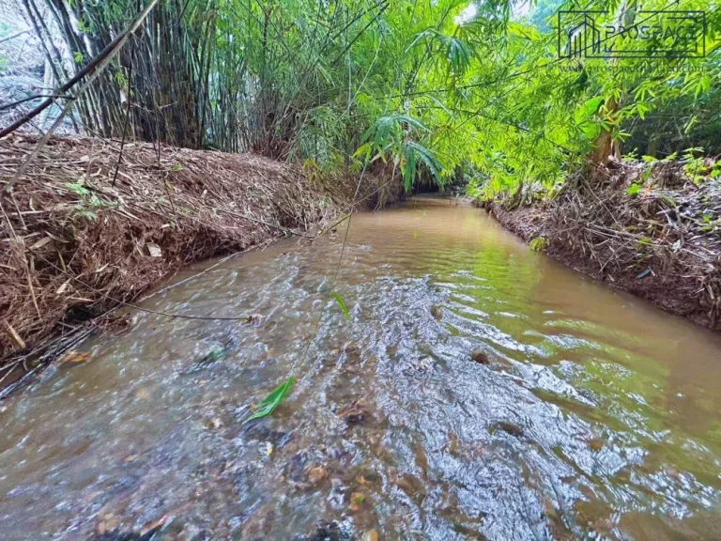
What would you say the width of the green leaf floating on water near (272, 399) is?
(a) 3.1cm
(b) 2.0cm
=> (a)
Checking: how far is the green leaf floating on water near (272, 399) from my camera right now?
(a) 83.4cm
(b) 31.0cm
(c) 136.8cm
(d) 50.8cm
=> (a)
